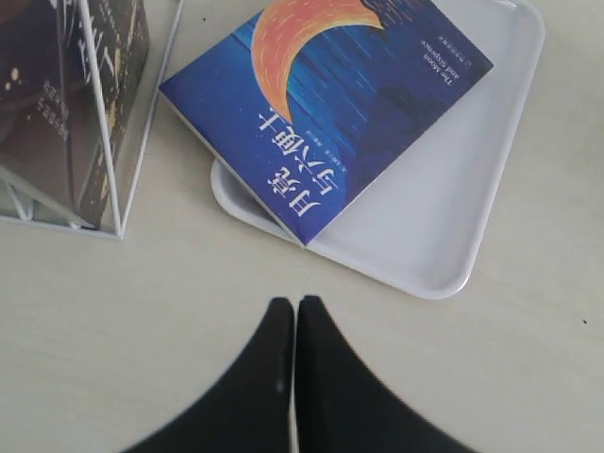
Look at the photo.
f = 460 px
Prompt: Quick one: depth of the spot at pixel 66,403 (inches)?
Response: 11 inches.

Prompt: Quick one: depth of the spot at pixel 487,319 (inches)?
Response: 13 inches.

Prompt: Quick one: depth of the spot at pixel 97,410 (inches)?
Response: 12 inches.

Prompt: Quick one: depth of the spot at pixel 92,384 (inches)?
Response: 12 inches.

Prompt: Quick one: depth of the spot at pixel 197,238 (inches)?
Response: 13 inches.

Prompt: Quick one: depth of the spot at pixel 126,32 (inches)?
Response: 11 inches.

